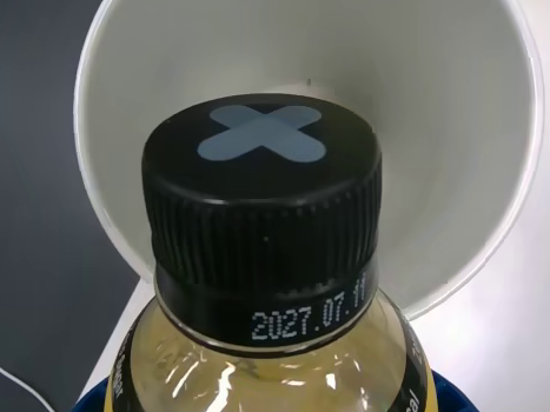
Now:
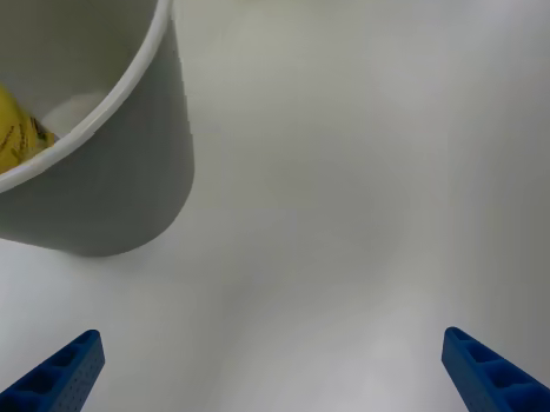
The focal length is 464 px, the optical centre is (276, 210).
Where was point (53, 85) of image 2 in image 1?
[265, 79]
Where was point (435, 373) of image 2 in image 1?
out of view
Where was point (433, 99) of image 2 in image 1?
out of view
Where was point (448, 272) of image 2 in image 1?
out of view
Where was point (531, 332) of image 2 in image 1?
out of view
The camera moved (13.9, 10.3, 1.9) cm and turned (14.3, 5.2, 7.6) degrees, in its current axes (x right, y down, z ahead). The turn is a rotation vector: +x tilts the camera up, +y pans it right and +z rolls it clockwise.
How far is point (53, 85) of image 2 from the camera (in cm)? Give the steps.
In image 1: (265, 79)
Lens distortion: small
With the camera's turn undone = (265, 79) rotated by (-14.3, -5.2, -7.6) degrees = (215, 203)
Parallax in x = 215 - 53 = 162 px
Pixels from centre = 215 - 276 = -61 px
Depth = (focal length * move right - pixels from centre * move ahead) / parallax = (464 * 13.9 - (-61) * 1.9) / 162 = (6449.6 - (-115.9)) / 162 = 6565.5 / 162 = 40.5 cm
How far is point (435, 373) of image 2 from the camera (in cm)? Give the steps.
In image 1: out of view, so can't triangulate
Depth ≈ 36.9 cm
